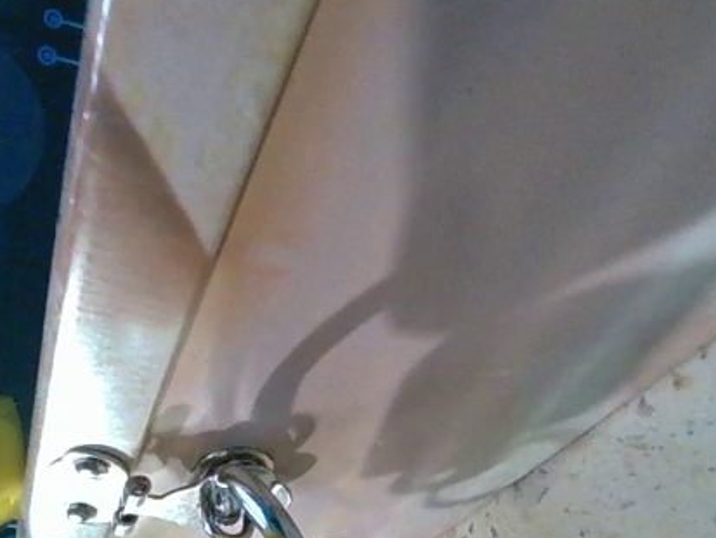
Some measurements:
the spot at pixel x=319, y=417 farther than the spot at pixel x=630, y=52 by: 36 mm
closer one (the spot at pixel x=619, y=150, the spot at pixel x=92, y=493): The spot at pixel x=619, y=150
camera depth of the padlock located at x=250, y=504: 90 mm
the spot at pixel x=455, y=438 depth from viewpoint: 106 mm
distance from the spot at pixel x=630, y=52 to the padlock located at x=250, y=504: 70 mm
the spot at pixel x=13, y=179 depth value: 644 mm
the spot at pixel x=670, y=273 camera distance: 82 mm
